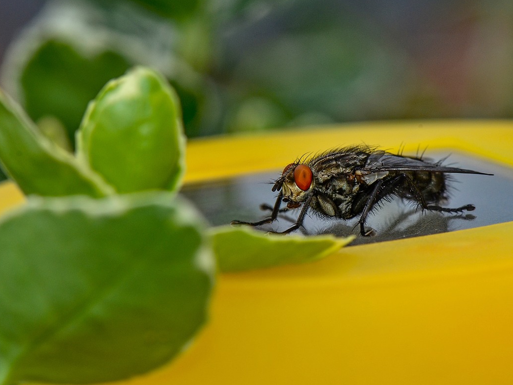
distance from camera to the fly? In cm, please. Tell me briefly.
The fly lies at roughly 4.6 cm from the camera.

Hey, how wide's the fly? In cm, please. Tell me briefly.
The physical width of the fly comes out to 0.4 cm.

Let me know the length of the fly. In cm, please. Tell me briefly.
The longest visible dimension of the fly is 1.3 cm.

